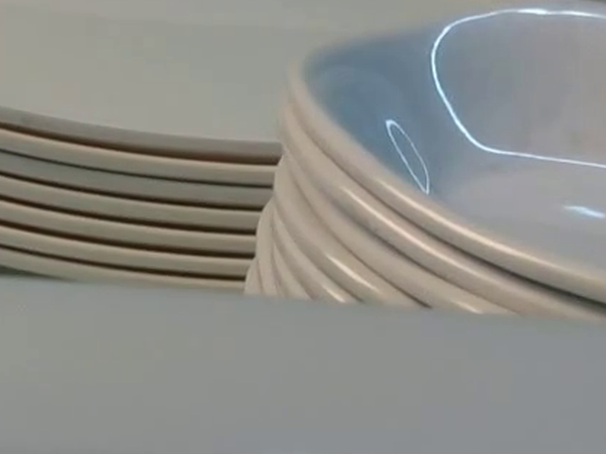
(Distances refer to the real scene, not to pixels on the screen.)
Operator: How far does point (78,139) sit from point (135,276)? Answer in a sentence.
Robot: They're about 1.6 inches apart.
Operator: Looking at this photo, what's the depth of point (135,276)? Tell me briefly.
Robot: About 13.5 inches.
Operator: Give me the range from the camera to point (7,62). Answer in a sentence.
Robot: It's roughly 15.0 inches from the lens.
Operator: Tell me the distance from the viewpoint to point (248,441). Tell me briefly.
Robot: 4.8 inches, roughly.
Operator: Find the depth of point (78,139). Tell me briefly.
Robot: Maybe 13.0 inches.
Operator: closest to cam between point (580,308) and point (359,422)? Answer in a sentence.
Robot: Pretty sure it's point (359,422).
